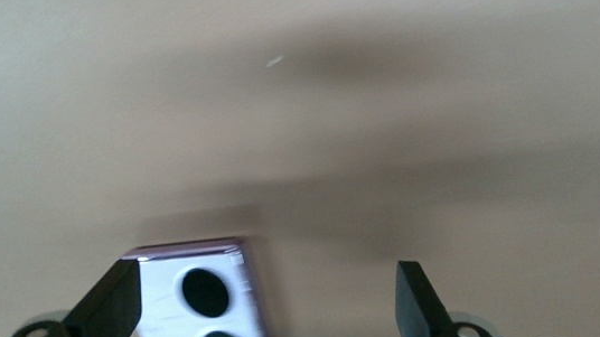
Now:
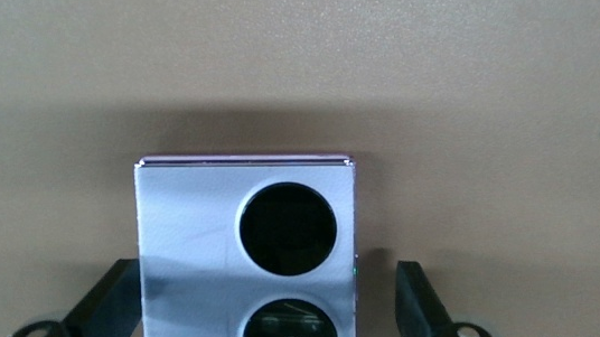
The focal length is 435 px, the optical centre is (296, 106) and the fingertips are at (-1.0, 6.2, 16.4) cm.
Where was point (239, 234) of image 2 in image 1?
[182, 296]
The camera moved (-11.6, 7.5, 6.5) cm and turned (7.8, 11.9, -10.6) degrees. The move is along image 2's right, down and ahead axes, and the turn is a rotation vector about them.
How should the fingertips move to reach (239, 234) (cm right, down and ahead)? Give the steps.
In image 1: (182, 296)
Lens distortion: small
Without the rotation = (182, 296) rotated by (-7.8, -11.9, 10.6) degrees = (19, 356)
Parallax in x = 19 − 239 = -220 px
Pixels from centre = 19 − 296 = -277 px
Depth = (focal length × move right − pixels from centre × move ahead) ÷ parallax = (435 × (-11.6) − (-277) × 6.5) ÷ (-220) = (-5046 − (-1800.5)) ÷ (-220) = -3245.5 ÷ (-220) = 14.8 cm
Right of the camera = (x − centre x) × depth ÷ focal length = (239 − 296) × 14.8 ÷ 435 = -1.9 cm
Down from the camera = (y − centre y) × depth ÷ focal length = (234 − 106) × 14.8 ÷ 435 = 4.4 cm
From the fingertips = (right, down, depth) − fingertips = (-1.9, 4.4, 14.8) − (-1.0, 6.2, 16.4) = (-0.9, -1.8, -1.6) cm
Would the fingertips close on that exact spot? no
